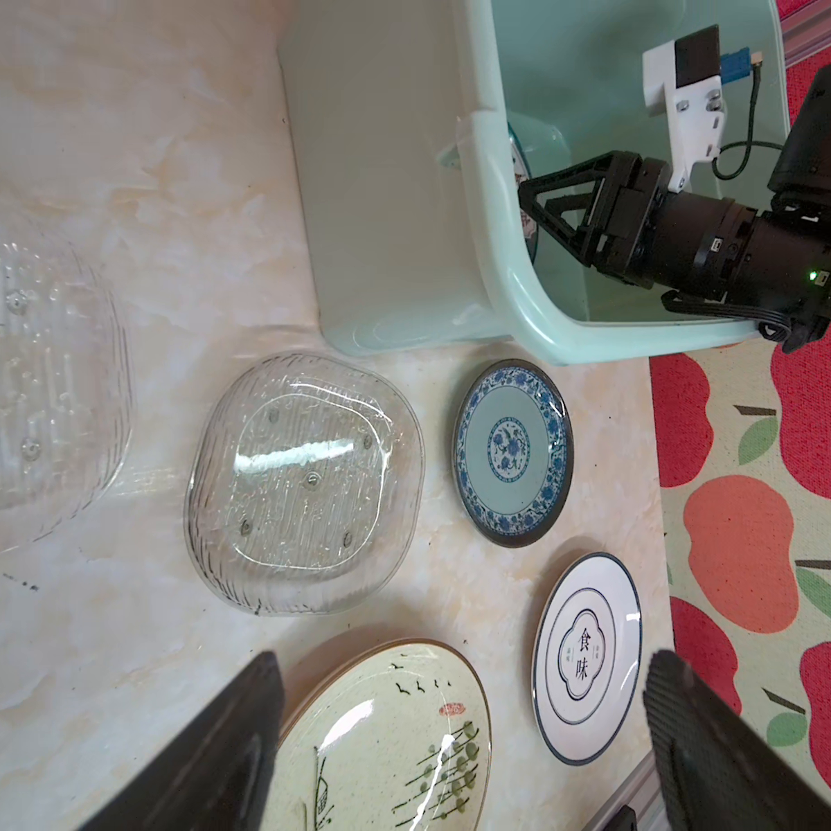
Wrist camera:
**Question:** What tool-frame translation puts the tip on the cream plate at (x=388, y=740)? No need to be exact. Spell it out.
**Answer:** left by two inches / down by ten inches / forward by five inches

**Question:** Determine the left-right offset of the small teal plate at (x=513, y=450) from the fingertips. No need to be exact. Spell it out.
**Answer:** right by two inches

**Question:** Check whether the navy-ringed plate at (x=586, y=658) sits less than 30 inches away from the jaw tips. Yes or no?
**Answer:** yes

